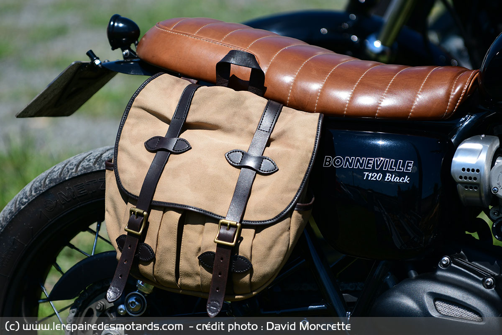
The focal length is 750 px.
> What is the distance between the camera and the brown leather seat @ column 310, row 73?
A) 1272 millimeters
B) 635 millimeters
A
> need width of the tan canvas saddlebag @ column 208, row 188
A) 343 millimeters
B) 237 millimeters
A
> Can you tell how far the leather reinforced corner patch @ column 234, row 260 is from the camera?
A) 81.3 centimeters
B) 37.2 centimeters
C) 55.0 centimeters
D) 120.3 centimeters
D
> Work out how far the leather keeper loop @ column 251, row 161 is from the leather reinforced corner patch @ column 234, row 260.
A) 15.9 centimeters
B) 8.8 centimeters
A
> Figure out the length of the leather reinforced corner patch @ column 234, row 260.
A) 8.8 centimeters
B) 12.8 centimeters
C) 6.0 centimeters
A
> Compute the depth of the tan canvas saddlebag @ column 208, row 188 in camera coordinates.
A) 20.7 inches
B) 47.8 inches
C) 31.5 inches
B
